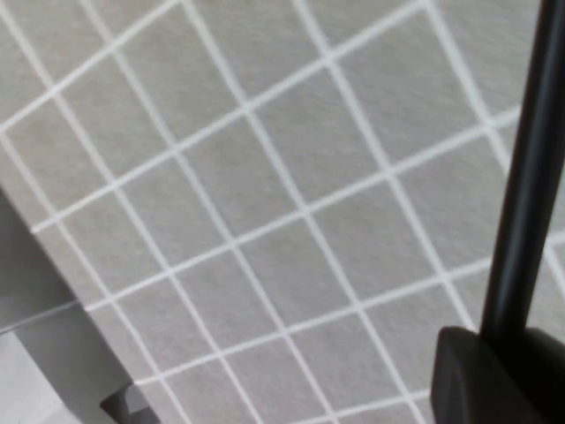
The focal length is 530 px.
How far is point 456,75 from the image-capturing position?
0.19 metres

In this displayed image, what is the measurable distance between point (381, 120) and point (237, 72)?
0.06 metres

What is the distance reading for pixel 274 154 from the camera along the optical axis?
21.9cm

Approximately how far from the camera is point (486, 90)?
0.19 metres

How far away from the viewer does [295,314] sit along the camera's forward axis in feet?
0.79

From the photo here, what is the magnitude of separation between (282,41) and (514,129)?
9.0 cm

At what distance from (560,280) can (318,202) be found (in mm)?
95

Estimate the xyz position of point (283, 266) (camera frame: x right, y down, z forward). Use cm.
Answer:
(0.1, 1.9, 23.4)

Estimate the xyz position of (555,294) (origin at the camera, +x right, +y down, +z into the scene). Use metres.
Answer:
(0.103, 0.027, 0.203)

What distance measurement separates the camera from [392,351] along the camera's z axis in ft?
0.76

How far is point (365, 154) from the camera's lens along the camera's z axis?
0.681 feet

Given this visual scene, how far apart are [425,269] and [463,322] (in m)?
0.03

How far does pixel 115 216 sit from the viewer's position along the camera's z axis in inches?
9.87

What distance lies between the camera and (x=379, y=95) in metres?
0.20

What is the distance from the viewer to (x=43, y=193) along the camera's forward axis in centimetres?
25.8

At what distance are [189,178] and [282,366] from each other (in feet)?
0.32

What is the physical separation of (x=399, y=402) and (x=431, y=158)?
111mm

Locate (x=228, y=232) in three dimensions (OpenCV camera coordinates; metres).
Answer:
(-0.023, 0.004, 0.237)
